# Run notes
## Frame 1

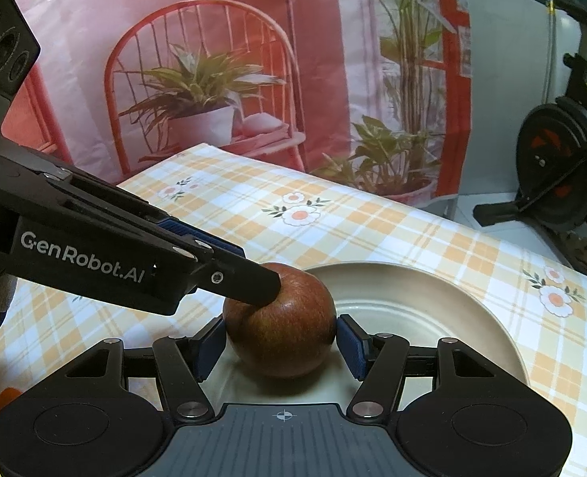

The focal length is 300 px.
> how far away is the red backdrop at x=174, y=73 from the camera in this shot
0.501 metres
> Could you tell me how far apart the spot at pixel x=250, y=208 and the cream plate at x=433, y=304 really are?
0.225 metres
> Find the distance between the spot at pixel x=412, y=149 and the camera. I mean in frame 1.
0.724 metres
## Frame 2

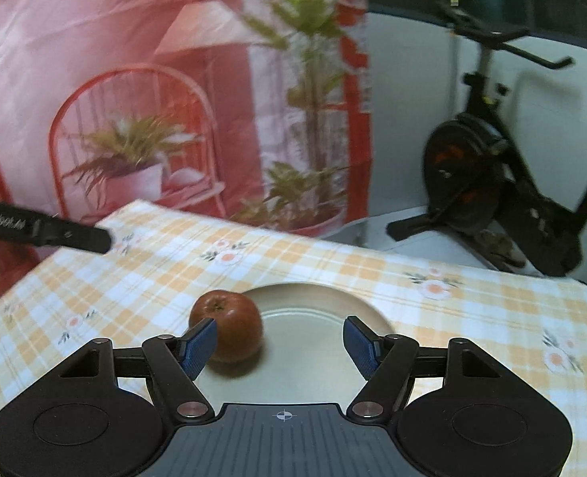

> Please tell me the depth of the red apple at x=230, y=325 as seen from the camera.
0.222 metres
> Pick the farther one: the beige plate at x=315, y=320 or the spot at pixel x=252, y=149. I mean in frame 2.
the spot at pixel x=252, y=149
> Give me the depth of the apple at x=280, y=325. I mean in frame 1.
0.122 metres
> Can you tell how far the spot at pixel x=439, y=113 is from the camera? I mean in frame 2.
1.269 metres
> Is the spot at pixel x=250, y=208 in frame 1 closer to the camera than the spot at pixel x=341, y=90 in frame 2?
yes
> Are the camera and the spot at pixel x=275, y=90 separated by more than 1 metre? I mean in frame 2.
no
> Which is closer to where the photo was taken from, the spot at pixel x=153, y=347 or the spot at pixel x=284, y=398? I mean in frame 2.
the spot at pixel x=153, y=347
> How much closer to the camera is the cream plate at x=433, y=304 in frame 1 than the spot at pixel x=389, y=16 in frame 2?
0.812 metres
